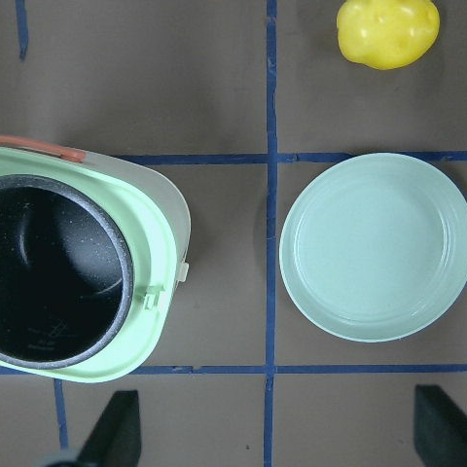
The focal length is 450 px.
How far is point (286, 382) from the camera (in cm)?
52.6
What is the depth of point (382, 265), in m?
0.485
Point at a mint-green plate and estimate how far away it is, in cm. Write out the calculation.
Position in the image: (377, 245)
Endpoints: (377, 154), (377, 341)
Size in the image = 341 − 154 = 187 px
True size ≈ 20.3 cm
Distance = focal length × true size / size in the image = 450 × 20.3 / 187 = 48.9 cm
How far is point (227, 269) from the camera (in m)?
0.496
